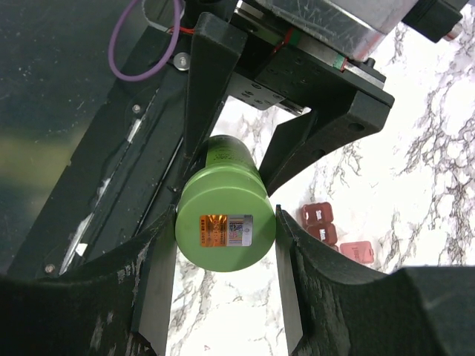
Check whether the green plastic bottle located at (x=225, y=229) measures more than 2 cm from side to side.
Yes.
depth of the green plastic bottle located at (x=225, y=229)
13.9 cm.
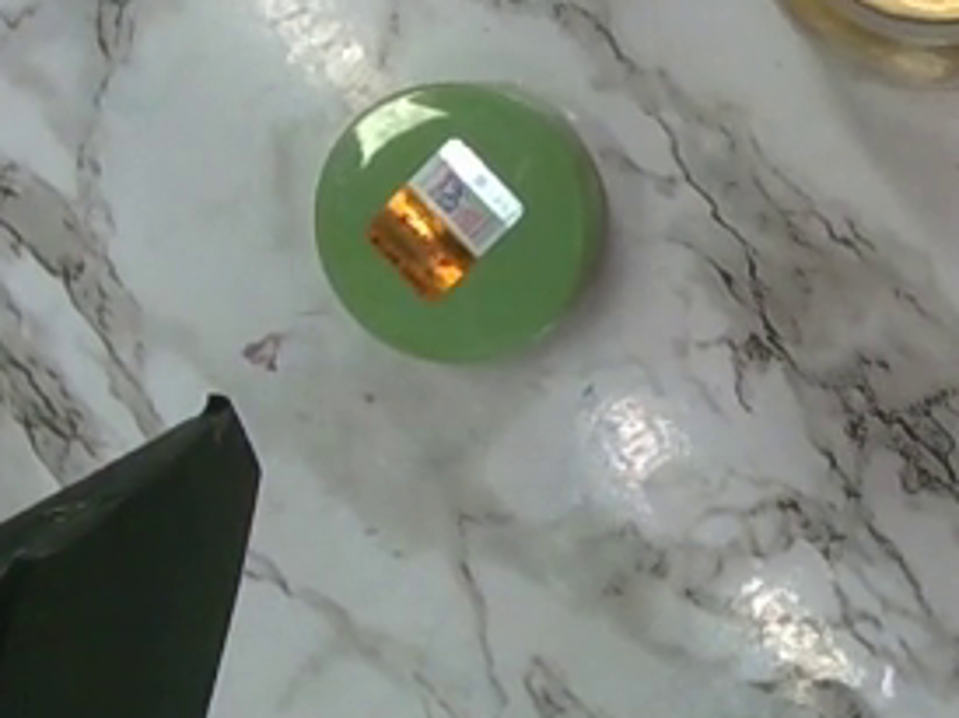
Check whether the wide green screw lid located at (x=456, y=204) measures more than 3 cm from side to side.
Yes.
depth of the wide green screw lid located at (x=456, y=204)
23.9 cm.
